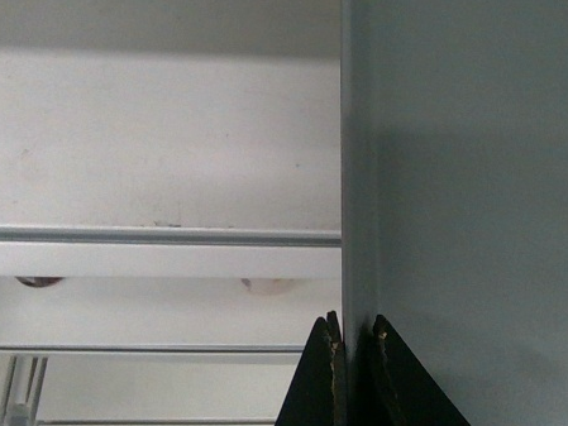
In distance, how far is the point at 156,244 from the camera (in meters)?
0.278

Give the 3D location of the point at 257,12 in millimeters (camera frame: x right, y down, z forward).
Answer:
(-19, -146, 372)

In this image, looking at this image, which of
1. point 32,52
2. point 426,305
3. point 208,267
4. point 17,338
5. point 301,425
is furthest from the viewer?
point 17,338

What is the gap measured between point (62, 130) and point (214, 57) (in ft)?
0.355

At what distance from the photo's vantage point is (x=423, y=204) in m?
0.112

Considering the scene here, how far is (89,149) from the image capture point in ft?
1.010

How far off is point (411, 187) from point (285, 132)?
0.688 ft

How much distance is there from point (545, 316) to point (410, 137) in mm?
48

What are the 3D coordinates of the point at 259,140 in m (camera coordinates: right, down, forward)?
(-0.014, -0.044, 0.312)

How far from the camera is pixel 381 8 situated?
12.4 cm

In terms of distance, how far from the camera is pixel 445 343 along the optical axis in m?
0.102

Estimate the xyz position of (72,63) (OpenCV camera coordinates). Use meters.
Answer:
(-0.138, -0.098, 0.342)

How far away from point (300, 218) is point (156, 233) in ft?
0.261

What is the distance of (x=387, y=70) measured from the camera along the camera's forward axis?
11.9 cm

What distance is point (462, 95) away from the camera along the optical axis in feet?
0.390

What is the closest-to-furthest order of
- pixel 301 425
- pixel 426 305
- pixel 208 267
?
pixel 301 425 < pixel 426 305 < pixel 208 267

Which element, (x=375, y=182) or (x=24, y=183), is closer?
(x=375, y=182)

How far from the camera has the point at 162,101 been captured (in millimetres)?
327

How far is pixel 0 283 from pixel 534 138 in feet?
1.969

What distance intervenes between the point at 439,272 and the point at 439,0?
6.9cm

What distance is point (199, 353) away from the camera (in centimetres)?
54.6

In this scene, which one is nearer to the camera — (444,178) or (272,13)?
(444,178)

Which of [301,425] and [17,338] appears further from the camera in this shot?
[17,338]
